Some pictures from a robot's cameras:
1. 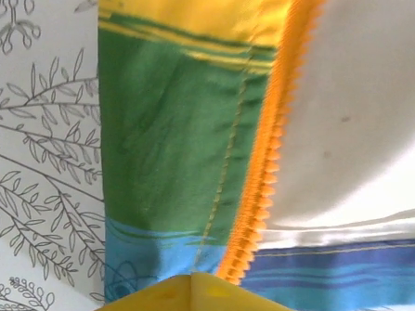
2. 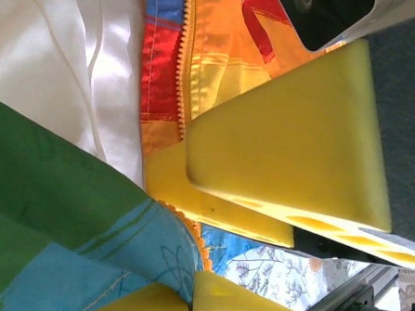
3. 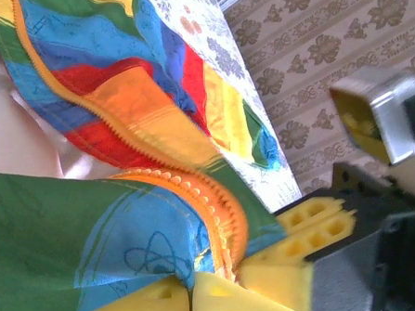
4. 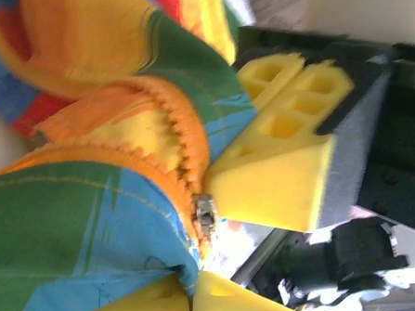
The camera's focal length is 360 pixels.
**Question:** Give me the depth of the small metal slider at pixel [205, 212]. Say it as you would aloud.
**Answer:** ten centimetres

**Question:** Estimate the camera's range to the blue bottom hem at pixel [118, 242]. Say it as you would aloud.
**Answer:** eight centimetres

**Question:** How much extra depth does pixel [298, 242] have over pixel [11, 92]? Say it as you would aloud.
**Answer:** thirty-one centimetres

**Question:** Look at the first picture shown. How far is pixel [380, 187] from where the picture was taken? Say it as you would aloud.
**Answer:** eleven centimetres

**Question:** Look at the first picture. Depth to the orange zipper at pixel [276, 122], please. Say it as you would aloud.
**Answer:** ten centimetres

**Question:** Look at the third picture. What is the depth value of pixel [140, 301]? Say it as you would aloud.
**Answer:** eight centimetres

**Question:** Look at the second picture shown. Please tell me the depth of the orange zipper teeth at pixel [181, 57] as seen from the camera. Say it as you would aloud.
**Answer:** twenty-three centimetres

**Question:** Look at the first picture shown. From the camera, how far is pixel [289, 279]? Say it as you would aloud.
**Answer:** eleven centimetres

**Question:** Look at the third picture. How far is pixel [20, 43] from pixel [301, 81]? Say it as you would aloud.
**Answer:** sixty-four centimetres

